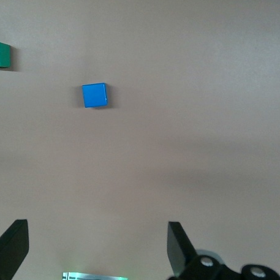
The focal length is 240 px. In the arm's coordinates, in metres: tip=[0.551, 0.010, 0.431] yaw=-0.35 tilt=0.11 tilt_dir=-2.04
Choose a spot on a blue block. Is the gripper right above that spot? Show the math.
Blue block: at (95, 95)
Spot straight below the gripper: (112, 125)
Gap right in the picture: about -0.035 m
Gap up in the picture: about 0.077 m
Picture right, in the arm's axes = (cos(yaw), sin(yaw)) = (cos(-0.35), sin(-0.35)) = (0.939, -0.343)
Picture up, in the arm's axes = (-sin(yaw), cos(yaw)) = (0.343, 0.939)
Move = gap right * picture right + gap up * picture up = -0.035 * (0.939, -0.343) + 0.077 * (0.343, 0.939) = (-0.006, 0.084) m
New position = tip + move = (0.551, 0.010) + (-0.006, 0.084) = (0.545, 0.094) m
Length of the move = sqrt((-0.006)^2 + 0.084^2) = 0.084 m
Lined up (within 0.02 m)? 0.084 >= 0.02, so no
